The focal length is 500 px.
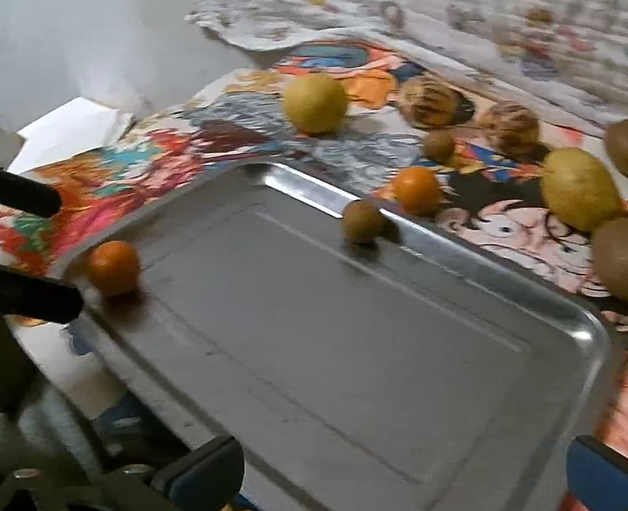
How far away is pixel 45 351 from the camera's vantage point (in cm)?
27.5

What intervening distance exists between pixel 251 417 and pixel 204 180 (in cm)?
19.9

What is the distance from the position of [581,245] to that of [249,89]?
36.2 cm

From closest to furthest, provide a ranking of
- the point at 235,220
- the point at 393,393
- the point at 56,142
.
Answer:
the point at 393,393 → the point at 235,220 → the point at 56,142

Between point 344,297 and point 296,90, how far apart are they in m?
0.233

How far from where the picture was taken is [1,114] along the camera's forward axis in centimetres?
215.0

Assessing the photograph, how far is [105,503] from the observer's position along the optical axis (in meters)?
0.075

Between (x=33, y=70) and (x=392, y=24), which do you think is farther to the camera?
(x=33, y=70)

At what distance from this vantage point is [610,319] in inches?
10.45

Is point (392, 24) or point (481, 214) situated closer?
point (481, 214)

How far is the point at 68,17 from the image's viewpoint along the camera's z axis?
1157 mm

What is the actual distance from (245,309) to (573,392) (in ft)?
0.601

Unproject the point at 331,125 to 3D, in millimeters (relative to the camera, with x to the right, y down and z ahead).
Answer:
(13, -117, 443)

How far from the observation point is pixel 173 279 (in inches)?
11.96

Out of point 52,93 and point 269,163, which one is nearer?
point 269,163

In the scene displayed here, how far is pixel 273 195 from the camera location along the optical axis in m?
0.371

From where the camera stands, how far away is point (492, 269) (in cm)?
28.8

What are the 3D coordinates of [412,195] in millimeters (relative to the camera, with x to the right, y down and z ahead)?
(66, -42, 340)

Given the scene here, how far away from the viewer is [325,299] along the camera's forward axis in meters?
0.286

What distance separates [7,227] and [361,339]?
278 mm

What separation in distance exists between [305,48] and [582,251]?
16.70 inches

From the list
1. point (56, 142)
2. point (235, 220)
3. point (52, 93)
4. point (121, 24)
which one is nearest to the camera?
point (235, 220)

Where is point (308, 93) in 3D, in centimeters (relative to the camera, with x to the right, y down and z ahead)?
(-0.9, -14.4, 43.3)
